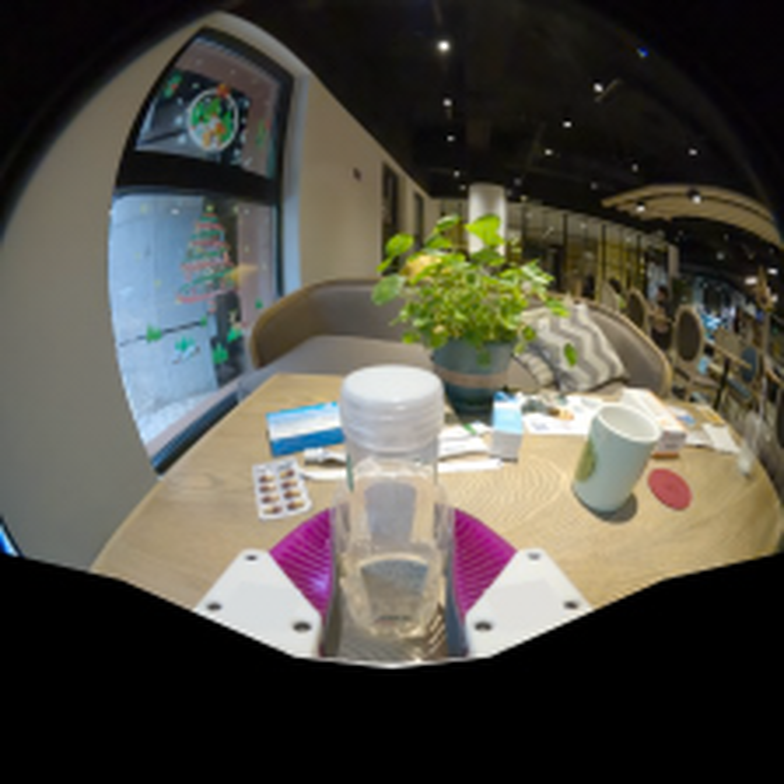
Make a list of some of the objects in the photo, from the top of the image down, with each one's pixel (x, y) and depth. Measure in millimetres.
- potted green plant: [470, 309], 396 mm
- grey sofa: [330, 327], 1488 mm
- patterned cushion: [530, 362], 1217 mm
- patterned cushion: [600, 365], 1075 mm
- blue medicine box: [316, 425], 378 mm
- blue medicine box: [509, 425], 353 mm
- white mug: [621, 442], 225 mm
- pill blister pack: [281, 491], 300 mm

